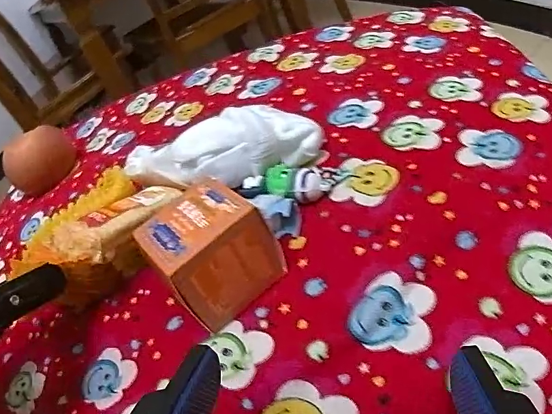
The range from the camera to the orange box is 0.162 m.
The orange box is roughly 0.046 m across.
